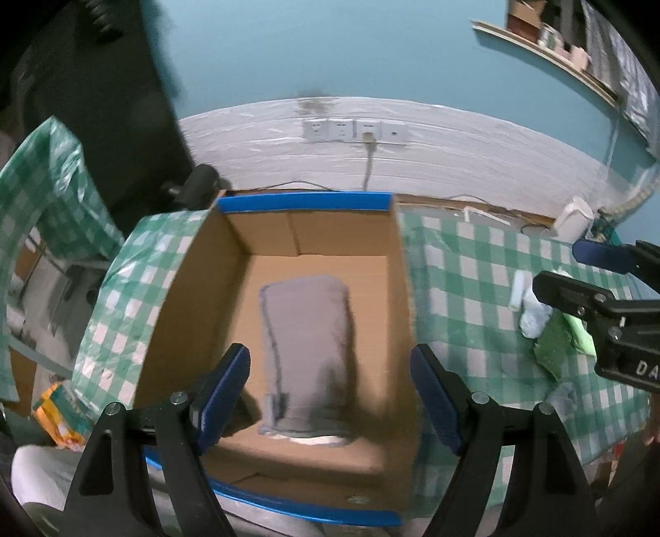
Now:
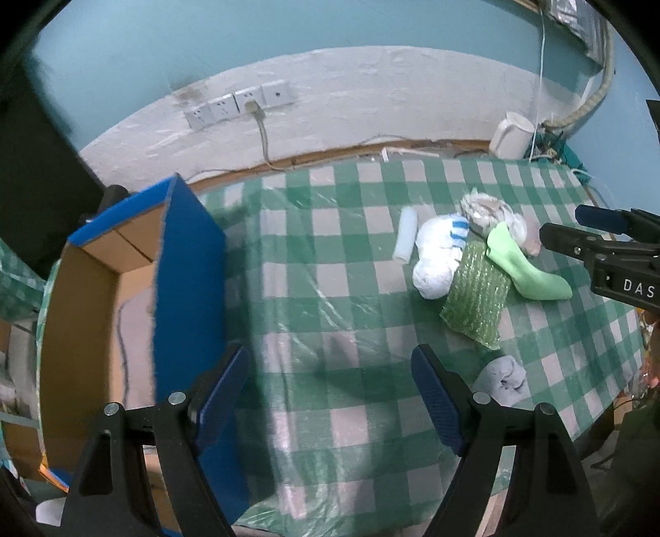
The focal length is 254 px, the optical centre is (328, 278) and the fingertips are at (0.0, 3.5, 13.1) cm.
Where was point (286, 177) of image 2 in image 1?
[441, 223]
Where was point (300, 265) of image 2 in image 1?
[454, 296]
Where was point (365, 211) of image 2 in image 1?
[492, 266]
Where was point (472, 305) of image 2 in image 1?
[551, 347]
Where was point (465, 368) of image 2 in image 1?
[541, 390]
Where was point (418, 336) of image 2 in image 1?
[518, 362]
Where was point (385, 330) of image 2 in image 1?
[500, 354]
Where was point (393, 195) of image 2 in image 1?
[509, 259]
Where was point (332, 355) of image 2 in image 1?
[471, 365]
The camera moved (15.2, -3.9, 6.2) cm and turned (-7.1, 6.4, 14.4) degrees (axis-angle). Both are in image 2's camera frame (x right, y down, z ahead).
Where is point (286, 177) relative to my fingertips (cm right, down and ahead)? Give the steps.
Same point in image 1: (441, 223)
Lens distortion: too large to triangulate
Depth by eye ≈ 29.3 cm
Right of the camera ≈ -5.2 cm
Down from the camera ≈ -12.5 cm
From the fingertips = (right, down, depth) - fingertips = (-5.2, -12.5, 29.3) - (0.0, 3.5, 13.1) = (-5.2, -16.0, 16.2) cm
Between the fingers? no
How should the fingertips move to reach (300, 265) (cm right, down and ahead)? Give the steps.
Same point in image 1: (454, 296)
Lens distortion: too large to triangulate
Depth by eye ≈ 25.0 cm
Right of the camera = (x - centre x) × depth / focal length = (300 - 328) × 25.0 / 254 = -2.8 cm
Down from the camera = (y - centre y) × depth / focal length = (265 - 278) × 25.0 / 254 = -1.3 cm
From the fingertips = (right, down, depth) - fingertips = (-2.8, -1.3, 25.0) - (0.0, 3.5, 13.1) = (-2.8, -4.8, 11.9) cm
Between the fingers? no
